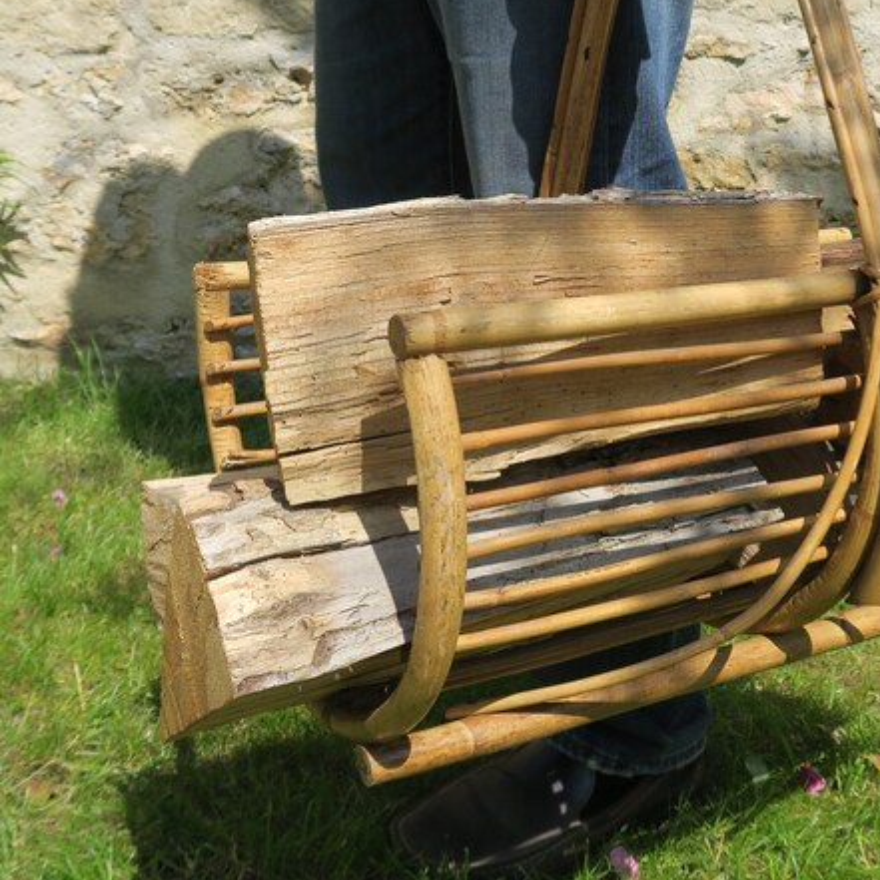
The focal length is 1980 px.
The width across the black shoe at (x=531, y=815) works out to 0.11 metres.
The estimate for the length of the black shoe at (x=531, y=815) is 0.26 metres.
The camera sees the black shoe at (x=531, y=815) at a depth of 1.64 metres.
